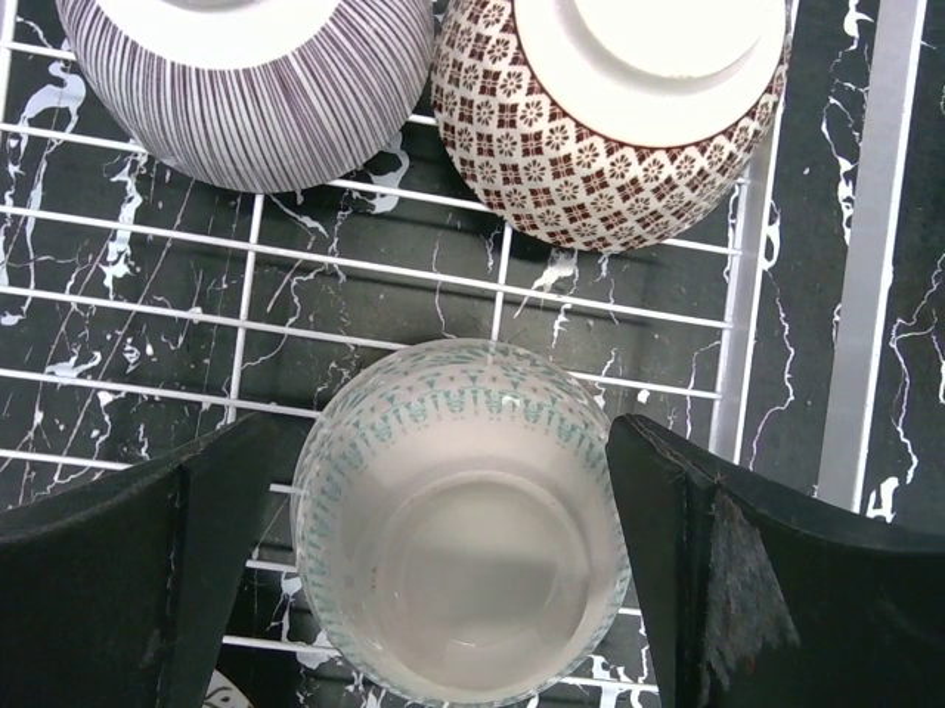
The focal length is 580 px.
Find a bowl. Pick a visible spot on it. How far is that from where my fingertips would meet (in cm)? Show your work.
Where the fingertips would meet: pixel (441, 424), depth ~ 14.9 cm
Bowl: pixel (251, 95), depth ~ 15.4 cm
Forward = object depth - fingertip depth = 15.4 - 14.9 = 0.5 cm
Right of the fingertips ~ -5.1 cm
Down from the fingertips ~ -8.7 cm
Straight-line distance = sqrt(forward**2 + right**2 + down**2) = sqrt(0.5**2 + (-5.1)**2 + (-8.7)**2) = 10.1 cm
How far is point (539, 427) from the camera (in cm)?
14.2
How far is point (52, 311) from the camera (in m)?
0.229
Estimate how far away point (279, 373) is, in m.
0.237
